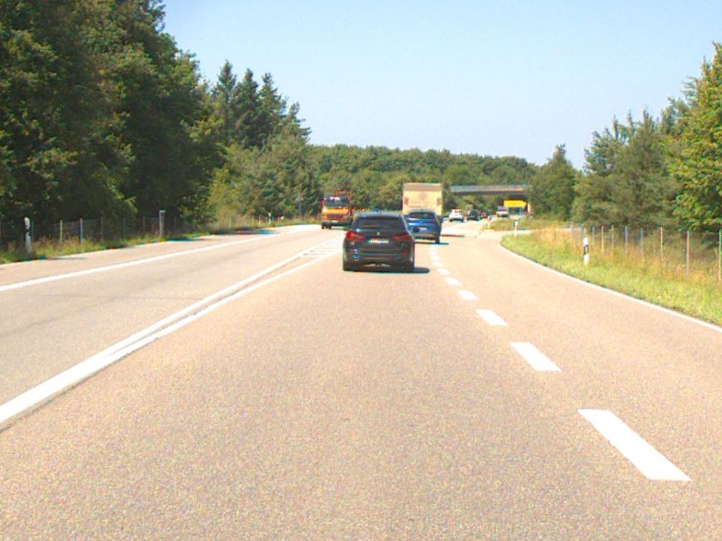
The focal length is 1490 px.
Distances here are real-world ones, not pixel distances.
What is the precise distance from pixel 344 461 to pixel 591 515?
1.98 metres

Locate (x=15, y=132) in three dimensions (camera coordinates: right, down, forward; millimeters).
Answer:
(-14810, -5639, 64115)

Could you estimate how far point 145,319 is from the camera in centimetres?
2006

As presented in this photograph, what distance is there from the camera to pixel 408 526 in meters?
7.35

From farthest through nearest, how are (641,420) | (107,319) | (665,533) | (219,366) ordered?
1. (107,319)
2. (219,366)
3. (641,420)
4. (665,533)

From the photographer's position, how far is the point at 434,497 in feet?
26.3

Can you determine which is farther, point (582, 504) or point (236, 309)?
point (236, 309)

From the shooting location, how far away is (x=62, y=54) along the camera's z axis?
2635 inches

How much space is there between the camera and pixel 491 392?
41.6 feet

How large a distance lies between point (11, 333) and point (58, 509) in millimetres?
10380

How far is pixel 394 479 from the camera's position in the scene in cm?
852

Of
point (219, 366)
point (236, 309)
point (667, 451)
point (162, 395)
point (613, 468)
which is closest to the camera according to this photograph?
point (613, 468)

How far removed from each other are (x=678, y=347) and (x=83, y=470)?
10.3 metres

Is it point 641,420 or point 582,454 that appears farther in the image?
point 641,420

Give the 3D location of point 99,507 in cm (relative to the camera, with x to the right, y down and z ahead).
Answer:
(-132, 114, 765)

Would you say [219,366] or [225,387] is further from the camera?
[219,366]

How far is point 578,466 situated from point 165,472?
2452 millimetres

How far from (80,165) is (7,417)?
57421mm

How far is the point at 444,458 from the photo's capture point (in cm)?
933

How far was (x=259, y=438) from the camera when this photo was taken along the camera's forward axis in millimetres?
9999

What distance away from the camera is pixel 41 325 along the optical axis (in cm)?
1911

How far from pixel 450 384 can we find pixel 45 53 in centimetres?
5307

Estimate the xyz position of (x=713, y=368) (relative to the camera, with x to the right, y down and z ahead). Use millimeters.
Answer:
(3598, 958, 15261)
